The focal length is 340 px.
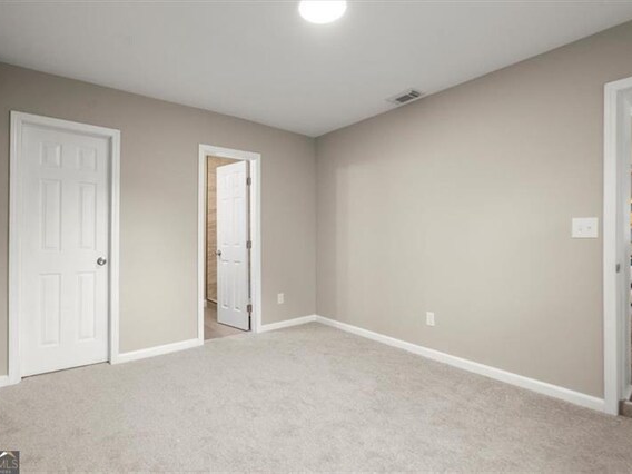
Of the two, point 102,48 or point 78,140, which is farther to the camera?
point 78,140

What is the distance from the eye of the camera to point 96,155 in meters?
3.03

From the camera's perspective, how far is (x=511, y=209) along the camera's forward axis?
2741 mm

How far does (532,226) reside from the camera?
8.61 feet

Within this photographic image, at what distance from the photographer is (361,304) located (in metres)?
4.00

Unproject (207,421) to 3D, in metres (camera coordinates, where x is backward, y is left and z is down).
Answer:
(-2.12, 0.68, 1.15)

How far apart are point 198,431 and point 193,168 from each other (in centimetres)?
249

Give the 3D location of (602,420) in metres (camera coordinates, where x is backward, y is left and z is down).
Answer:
(-2.18, -1.78, 1.14)

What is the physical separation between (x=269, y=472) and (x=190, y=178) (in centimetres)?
278

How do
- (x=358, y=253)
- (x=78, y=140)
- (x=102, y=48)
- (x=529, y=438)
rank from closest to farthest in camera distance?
1. (x=529, y=438)
2. (x=102, y=48)
3. (x=78, y=140)
4. (x=358, y=253)

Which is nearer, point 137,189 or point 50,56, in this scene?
point 50,56

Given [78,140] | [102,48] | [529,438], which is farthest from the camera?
[78,140]

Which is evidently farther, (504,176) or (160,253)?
(160,253)

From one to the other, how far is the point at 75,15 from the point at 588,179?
3460 mm

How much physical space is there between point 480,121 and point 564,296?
59.4 inches

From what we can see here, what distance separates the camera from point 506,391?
2.58 metres

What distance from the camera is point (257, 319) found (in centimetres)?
408

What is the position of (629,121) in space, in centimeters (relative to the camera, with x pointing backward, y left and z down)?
(-240, -214, -79)

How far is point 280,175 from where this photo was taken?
4.30 m

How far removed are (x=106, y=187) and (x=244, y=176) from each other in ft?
5.18

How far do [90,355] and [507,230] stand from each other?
3705 mm

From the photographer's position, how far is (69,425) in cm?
203

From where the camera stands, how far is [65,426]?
2.02 meters
